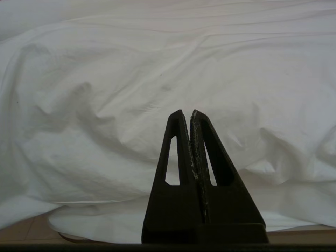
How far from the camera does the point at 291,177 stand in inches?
12.68

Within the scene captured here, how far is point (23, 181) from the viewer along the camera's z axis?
0.348 metres

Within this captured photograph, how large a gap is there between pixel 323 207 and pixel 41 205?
460 millimetres

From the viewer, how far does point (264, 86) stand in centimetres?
27.6

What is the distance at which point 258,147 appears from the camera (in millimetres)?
301

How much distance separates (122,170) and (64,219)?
14.9cm

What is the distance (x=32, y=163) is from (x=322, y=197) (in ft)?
1.497

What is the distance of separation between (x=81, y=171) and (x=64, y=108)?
9.4cm

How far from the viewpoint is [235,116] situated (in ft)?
0.925

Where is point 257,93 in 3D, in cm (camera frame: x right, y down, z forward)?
(11.0, -4.0, 27.5)

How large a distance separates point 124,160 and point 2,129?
181 millimetres

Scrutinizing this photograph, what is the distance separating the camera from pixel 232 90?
27.7cm

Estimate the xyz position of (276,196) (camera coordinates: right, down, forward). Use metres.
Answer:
(0.180, 0.118, 0.367)

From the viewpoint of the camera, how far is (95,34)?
348mm

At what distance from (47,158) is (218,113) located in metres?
0.258

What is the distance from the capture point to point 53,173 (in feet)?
1.129

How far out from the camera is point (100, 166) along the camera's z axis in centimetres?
32.5

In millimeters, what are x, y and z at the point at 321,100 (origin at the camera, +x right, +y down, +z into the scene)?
(193, -33, 277)
